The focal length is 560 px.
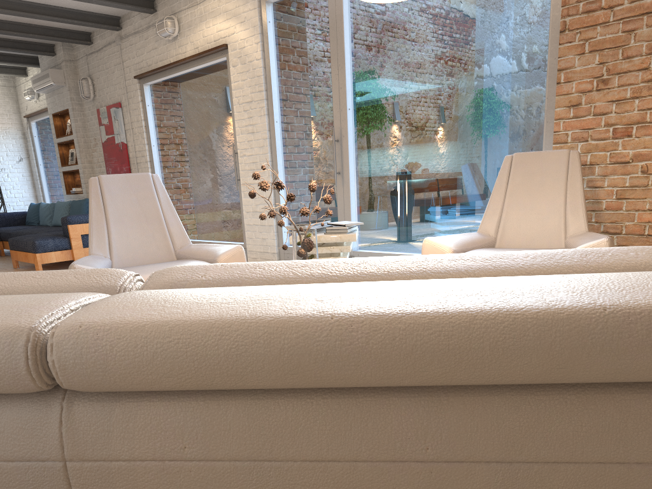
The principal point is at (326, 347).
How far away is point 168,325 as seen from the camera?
2.11 ft

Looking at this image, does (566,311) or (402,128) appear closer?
(566,311)

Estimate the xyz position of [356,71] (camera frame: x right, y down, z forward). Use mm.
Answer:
(270, -2417, 4855)

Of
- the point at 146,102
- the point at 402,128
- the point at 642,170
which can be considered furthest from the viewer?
the point at 146,102

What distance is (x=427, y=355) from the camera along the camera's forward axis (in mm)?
610

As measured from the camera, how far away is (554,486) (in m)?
0.65

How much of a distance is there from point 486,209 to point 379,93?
180 centimetres

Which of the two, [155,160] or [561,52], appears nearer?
[561,52]

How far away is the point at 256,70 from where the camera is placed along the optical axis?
5.60m

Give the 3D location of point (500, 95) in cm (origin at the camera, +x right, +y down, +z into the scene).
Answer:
(126, -183, 402)

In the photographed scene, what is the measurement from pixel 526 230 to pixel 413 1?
220 cm

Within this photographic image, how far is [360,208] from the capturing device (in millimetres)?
5196

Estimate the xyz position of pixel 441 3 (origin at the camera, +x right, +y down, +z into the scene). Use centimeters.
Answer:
(87, -258, 416)

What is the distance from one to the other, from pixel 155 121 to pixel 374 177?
3.83m

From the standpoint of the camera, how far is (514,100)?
3.96 meters

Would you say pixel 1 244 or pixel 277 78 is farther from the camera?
pixel 1 244

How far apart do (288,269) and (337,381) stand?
30 cm

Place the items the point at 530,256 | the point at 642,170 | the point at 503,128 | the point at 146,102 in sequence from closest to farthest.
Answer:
the point at 530,256 < the point at 642,170 < the point at 503,128 < the point at 146,102

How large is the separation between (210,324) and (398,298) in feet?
0.73

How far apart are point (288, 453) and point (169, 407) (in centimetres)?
16

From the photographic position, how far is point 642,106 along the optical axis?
333cm

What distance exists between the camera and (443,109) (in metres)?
4.36

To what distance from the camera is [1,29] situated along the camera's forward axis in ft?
23.1
